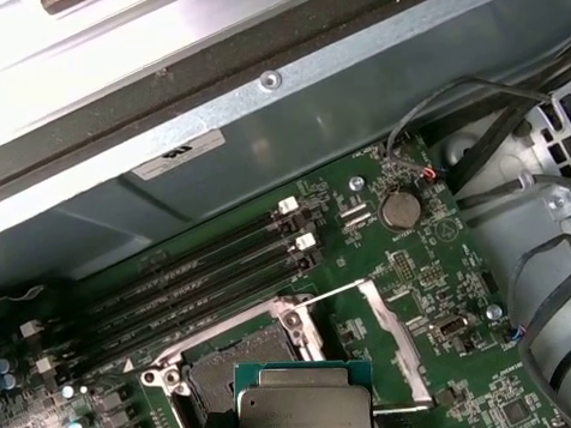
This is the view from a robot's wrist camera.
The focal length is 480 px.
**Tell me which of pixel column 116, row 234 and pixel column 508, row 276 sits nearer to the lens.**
Pixel column 116, row 234

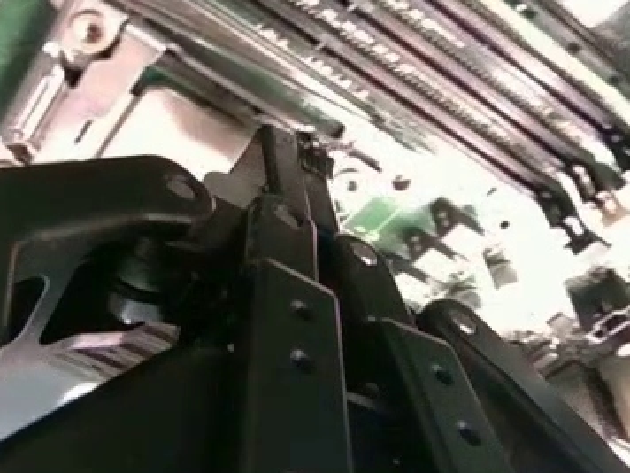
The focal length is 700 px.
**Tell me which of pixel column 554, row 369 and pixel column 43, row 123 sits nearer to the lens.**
Pixel column 43, row 123

